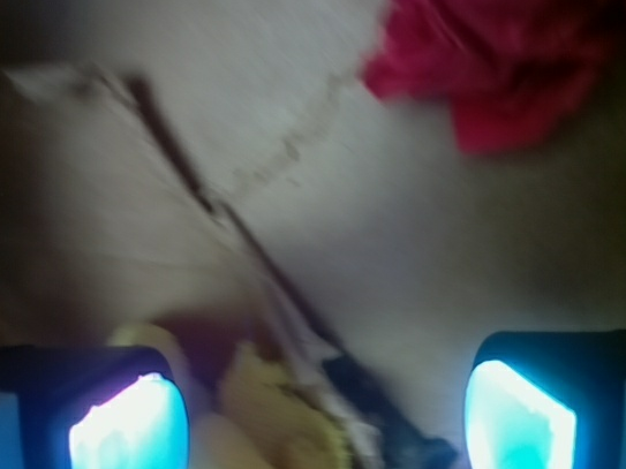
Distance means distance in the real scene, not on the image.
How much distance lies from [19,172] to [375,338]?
0.115 metres

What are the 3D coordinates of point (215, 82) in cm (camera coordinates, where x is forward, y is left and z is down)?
(9.2, 2.4, -3.7)

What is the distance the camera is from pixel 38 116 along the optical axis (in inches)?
3.78

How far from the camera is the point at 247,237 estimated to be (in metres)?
0.104

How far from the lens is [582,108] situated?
0.078 m

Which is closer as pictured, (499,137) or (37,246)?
(499,137)

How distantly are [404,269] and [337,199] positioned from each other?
25 millimetres

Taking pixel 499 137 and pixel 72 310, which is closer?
pixel 499 137

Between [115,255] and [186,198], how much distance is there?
33mm

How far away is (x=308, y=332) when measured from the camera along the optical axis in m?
0.101

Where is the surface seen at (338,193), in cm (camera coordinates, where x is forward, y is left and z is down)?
(9.5, -0.6, -1.0)

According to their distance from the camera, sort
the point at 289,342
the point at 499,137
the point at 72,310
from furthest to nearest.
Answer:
the point at 72,310
the point at 289,342
the point at 499,137

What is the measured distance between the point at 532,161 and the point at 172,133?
88mm

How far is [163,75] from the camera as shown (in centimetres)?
9.4

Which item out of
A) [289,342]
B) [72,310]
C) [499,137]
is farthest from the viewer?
[72,310]

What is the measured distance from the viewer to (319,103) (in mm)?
89

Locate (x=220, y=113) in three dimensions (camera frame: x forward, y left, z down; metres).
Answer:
(0.095, 0.023, -0.030)

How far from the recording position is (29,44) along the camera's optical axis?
0.317 ft

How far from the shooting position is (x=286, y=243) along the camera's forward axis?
0.335ft

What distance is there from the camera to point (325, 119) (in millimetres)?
90

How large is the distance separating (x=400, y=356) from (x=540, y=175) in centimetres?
5.8

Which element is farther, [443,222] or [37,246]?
[37,246]

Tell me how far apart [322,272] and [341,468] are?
4.8 cm
